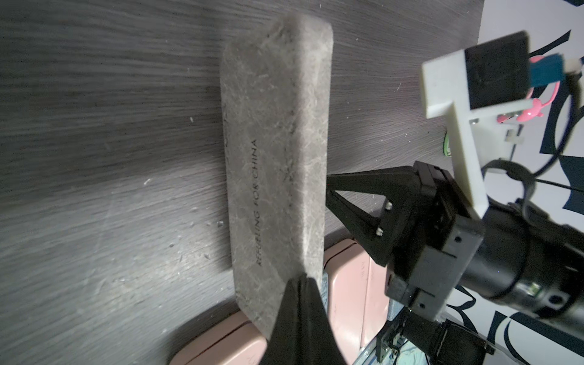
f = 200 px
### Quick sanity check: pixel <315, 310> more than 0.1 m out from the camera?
No

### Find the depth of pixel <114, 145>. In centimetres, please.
It's about 10.5 cm away.

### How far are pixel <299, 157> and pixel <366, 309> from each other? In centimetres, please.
It's about 26.6 cm.

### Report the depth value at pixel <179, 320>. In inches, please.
I'd say 5.7 in.

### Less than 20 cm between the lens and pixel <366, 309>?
No

